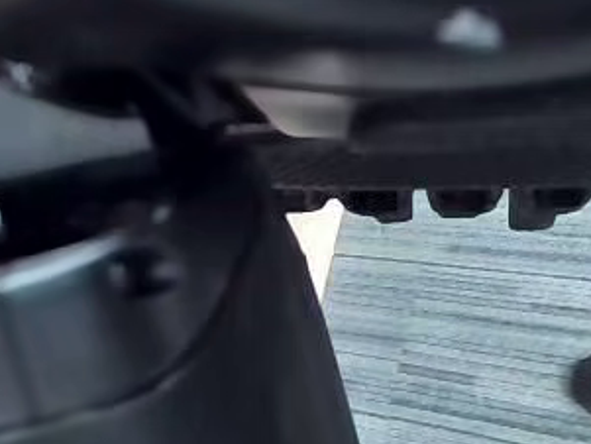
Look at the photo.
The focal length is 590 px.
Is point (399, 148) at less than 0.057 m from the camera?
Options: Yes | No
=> No
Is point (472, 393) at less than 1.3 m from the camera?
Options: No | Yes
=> Yes
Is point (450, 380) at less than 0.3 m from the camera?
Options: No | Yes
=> No
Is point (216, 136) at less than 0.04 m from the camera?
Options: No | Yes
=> No
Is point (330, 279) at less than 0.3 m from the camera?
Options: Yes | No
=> No
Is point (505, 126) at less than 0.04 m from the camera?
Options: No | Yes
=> No
